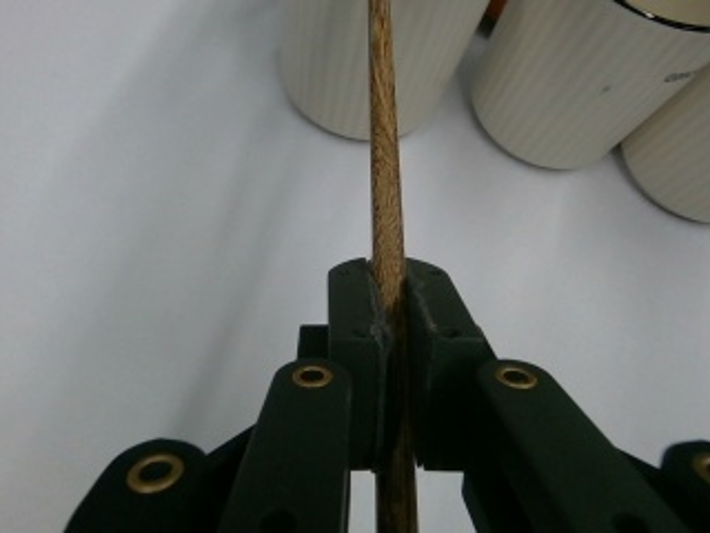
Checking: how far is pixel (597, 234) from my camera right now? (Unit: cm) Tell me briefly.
Roughly 25.1 centimetres.
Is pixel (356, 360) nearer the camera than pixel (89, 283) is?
Yep
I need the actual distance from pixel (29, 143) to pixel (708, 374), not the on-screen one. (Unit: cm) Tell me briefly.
They're about 33.7 centimetres apart.
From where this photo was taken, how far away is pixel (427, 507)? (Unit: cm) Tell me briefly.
Somewhere near 18.9 centimetres.
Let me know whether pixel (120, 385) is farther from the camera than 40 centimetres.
Nope
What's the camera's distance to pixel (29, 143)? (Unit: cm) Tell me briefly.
Approximately 21.7 centimetres.
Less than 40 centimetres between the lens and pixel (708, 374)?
Yep
